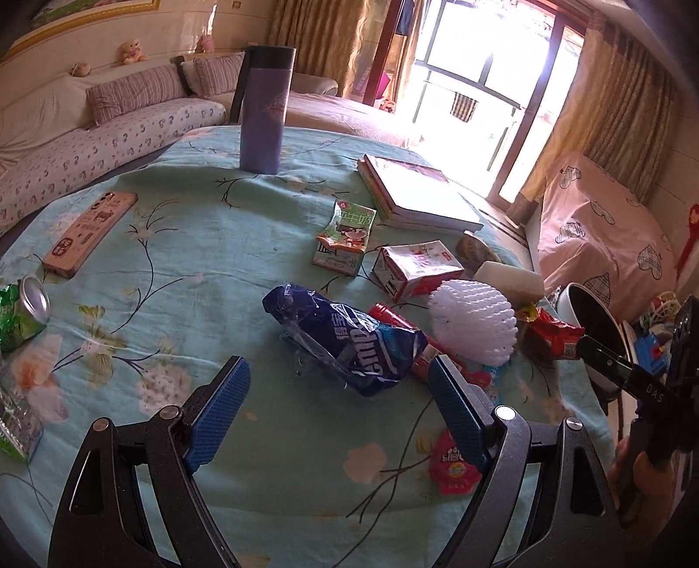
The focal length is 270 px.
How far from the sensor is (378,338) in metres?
0.158

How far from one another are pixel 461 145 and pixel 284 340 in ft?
11.993

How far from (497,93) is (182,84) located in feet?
11.153

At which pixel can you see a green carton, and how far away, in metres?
[345,240], 0.251 metres

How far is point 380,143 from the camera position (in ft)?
1.908

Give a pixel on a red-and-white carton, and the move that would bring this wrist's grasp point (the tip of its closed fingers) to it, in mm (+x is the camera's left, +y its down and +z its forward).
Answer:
[415,267], offset (-75, -53, 115)

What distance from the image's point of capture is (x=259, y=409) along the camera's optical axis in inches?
6.24

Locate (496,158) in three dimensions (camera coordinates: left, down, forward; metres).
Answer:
(-2.025, -1.624, 2.698)

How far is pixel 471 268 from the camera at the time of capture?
31.1cm

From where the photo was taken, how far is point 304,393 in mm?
174

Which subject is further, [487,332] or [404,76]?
[404,76]

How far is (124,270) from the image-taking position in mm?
205

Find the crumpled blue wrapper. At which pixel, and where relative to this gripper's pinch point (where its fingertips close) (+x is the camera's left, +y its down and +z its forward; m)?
(350, 341), offset (-0.008, -0.003, 0.027)

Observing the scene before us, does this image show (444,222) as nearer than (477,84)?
Yes

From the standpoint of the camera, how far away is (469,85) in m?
2.391

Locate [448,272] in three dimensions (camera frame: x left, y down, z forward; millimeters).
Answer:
(-113, -14, 254)

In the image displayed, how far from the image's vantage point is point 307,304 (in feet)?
0.557

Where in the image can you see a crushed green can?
(22, 315)

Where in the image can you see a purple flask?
(264, 114)

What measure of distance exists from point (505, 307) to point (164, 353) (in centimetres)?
26.2

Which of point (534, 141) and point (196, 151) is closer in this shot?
point (196, 151)

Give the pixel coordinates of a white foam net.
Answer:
[474, 323]

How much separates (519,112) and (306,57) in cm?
255.5
